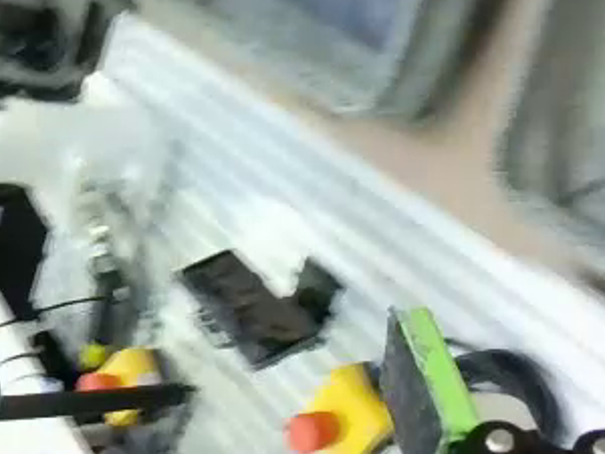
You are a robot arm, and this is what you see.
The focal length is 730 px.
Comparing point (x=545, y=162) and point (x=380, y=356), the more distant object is point (x=380, y=356).
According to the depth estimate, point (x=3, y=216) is 211 cm from the camera.
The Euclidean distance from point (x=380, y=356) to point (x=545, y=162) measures 36 cm.
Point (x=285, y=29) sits 56 cm from the camera.
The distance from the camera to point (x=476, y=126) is 45 cm.
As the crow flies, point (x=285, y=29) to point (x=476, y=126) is 19 cm.
